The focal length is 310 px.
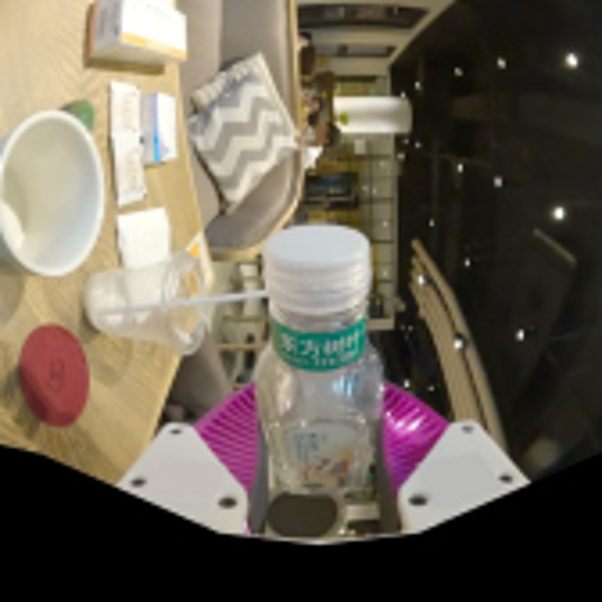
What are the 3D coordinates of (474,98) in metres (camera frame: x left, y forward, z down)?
(-2.276, 2.987, -2.590)

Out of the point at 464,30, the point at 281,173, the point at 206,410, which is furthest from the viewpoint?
the point at 464,30

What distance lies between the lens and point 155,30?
211mm

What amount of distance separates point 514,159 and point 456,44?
1889 mm

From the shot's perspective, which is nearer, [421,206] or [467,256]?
[467,256]

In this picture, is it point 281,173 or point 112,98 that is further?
point 281,173

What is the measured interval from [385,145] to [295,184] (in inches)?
181.10

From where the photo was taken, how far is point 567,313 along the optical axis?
2088 millimetres

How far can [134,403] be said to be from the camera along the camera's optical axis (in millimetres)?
315

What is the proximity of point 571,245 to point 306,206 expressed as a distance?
4.482 m

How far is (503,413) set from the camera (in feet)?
9.990

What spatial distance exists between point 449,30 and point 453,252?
3305mm

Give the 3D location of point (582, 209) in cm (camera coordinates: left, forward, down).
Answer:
(-238.6, 173.8, -67.8)

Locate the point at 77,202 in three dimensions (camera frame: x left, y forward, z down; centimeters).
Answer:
(13.7, 14.5, -5.3)

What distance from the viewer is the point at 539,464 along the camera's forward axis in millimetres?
2167

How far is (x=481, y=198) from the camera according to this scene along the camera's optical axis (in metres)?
3.403

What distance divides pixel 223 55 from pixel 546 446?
3985 millimetres

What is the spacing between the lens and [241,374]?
120.18 inches

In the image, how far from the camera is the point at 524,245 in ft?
8.831

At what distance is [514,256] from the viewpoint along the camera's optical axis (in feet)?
9.538

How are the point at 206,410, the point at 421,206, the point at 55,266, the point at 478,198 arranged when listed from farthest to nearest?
the point at 421,206, the point at 478,198, the point at 206,410, the point at 55,266

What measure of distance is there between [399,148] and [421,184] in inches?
31.66
